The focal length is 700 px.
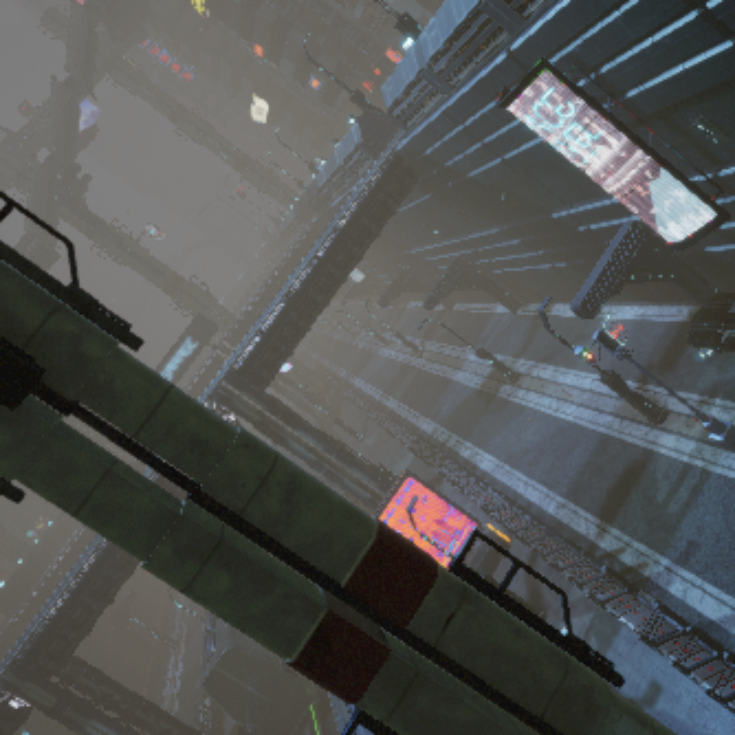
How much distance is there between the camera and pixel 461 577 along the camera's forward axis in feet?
36.5

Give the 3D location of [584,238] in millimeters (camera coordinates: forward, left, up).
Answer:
(26439, -8361, 5055)

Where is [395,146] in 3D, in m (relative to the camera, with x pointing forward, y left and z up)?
(29.70, -1.23, 9.79)

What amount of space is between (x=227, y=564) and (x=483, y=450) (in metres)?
25.4

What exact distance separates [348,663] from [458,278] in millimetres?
31372

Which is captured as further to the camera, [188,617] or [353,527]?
[188,617]

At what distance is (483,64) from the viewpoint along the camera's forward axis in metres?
20.2

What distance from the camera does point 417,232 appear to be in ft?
138

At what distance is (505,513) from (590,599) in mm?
6226

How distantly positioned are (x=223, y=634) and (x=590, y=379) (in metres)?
22.5

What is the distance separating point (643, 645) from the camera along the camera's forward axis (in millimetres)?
19504

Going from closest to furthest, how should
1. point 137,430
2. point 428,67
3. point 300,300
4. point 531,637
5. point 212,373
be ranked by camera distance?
point 137,430, point 531,637, point 428,67, point 300,300, point 212,373

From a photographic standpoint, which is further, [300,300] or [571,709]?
[300,300]

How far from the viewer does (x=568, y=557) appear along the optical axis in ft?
76.9

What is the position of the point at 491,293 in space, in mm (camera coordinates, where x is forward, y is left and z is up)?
(40688, -7284, 4504)

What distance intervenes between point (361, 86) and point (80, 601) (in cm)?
4689

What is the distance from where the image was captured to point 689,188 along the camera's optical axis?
58.5 ft

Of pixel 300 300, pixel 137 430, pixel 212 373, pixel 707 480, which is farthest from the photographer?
pixel 212 373

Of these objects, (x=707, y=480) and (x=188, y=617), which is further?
(x=188, y=617)

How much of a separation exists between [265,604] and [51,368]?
14.0 ft

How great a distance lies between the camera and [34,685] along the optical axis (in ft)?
100

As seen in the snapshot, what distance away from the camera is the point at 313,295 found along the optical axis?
30639mm

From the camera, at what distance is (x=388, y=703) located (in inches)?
423
